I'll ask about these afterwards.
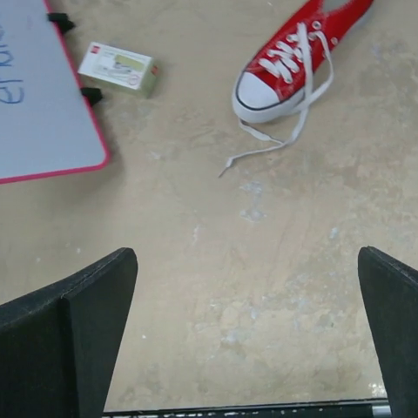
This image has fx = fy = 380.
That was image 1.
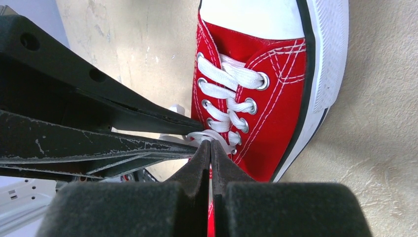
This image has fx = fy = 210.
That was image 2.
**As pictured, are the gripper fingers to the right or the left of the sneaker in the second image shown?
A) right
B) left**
B) left

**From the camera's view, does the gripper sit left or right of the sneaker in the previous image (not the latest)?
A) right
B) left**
B) left

